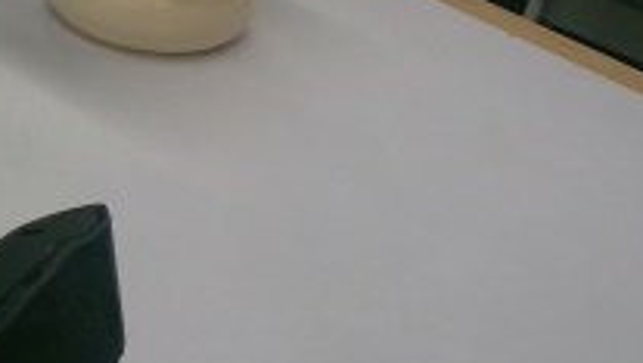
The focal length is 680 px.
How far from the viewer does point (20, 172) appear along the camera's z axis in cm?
24.6

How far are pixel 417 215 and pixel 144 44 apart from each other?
151 mm

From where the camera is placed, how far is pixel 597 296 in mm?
262

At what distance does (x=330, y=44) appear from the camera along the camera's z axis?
383 millimetres

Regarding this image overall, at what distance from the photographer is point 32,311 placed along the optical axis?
2.78 inches

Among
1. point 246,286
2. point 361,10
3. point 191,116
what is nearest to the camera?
point 246,286

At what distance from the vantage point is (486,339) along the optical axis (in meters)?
0.23

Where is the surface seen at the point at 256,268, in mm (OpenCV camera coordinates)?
(-22, 30, 234)

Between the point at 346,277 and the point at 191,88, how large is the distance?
12.8 centimetres

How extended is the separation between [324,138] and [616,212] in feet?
0.47

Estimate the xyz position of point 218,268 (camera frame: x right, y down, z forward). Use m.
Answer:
(-0.034, 0.029, 0.230)

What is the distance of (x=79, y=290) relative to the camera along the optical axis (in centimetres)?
8.0

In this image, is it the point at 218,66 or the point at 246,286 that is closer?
the point at 246,286

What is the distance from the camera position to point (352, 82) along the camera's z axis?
35.4cm

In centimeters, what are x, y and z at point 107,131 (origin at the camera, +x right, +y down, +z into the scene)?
(-8.5, -2.0, 27.5)

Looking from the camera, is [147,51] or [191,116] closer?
[191,116]

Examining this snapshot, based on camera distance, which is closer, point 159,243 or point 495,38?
point 159,243

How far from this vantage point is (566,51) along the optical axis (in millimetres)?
515

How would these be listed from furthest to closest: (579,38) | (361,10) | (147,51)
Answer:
(579,38), (361,10), (147,51)

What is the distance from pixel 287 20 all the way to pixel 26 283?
342 millimetres

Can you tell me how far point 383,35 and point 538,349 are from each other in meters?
0.23

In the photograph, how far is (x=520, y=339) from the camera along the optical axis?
233 mm

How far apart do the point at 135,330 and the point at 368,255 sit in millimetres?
89
